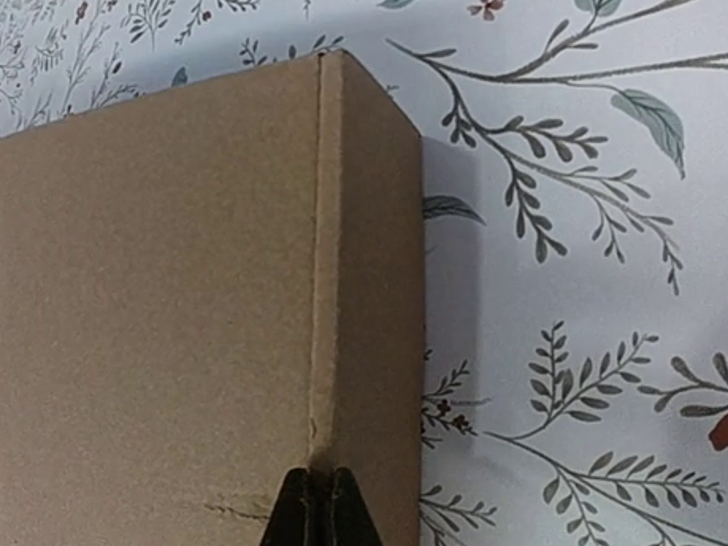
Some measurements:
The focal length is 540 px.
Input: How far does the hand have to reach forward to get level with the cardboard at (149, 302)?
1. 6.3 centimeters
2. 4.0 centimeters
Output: 2
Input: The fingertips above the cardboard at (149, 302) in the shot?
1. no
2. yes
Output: 1
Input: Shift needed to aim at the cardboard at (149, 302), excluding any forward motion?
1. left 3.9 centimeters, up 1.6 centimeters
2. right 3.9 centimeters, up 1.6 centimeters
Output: 1
